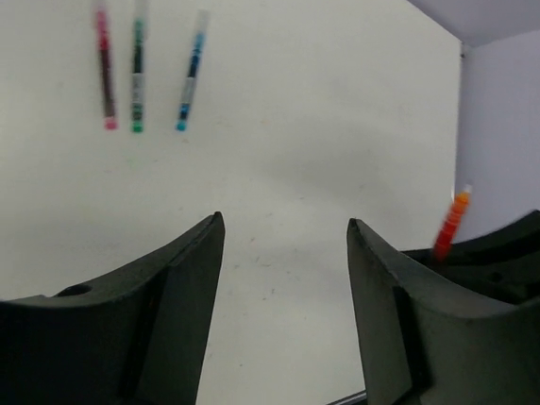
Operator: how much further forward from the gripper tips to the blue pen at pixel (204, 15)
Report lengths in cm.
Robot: 33.6 cm
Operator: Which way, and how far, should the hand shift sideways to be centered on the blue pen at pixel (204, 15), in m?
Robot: left: 0.110 m
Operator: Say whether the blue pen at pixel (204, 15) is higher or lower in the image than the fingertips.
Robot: higher
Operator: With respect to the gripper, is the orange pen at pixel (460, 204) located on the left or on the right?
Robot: right
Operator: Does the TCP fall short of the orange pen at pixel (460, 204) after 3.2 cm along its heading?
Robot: yes
